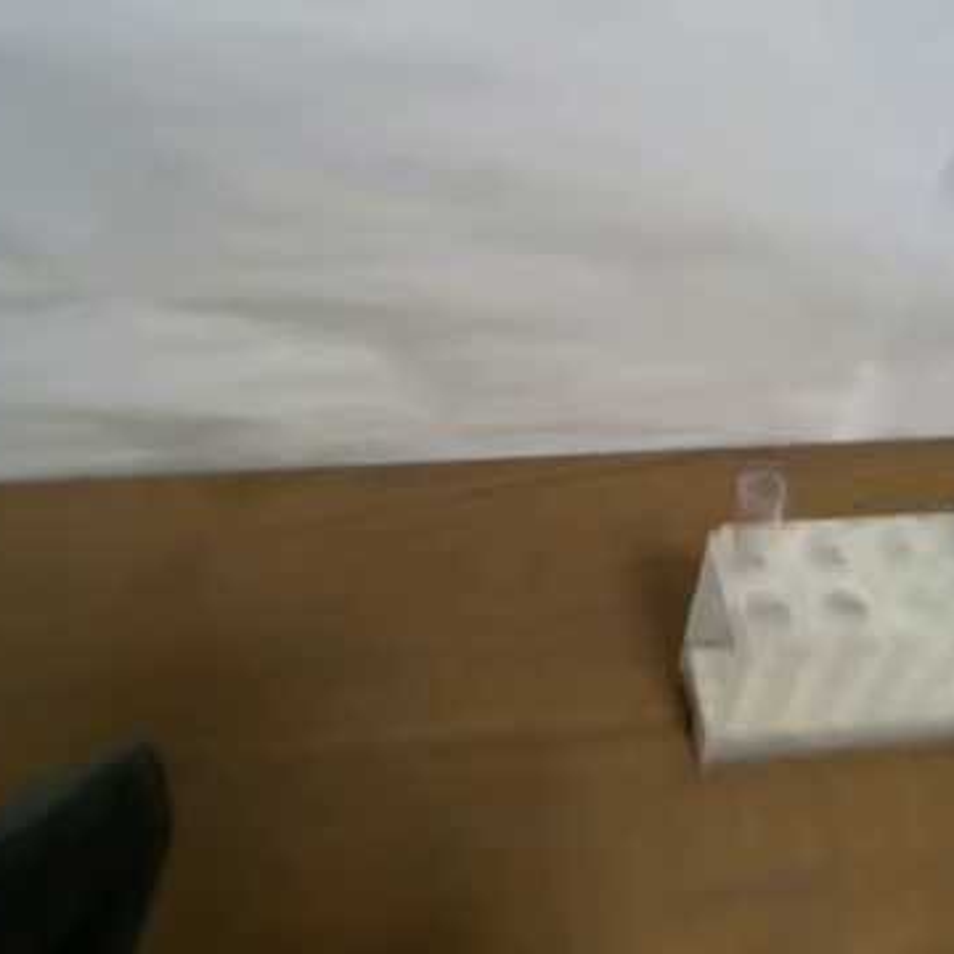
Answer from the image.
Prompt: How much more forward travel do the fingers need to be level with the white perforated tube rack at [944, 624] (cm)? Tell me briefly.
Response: Estimated 20.4 centimeters.

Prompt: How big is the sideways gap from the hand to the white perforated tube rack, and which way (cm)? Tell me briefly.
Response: From here, 13.4 centimeters to the right.

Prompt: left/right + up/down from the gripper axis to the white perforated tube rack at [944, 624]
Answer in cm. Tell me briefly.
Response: You'd move 13.4 centimeters to the right and 12.2 centimeters down.

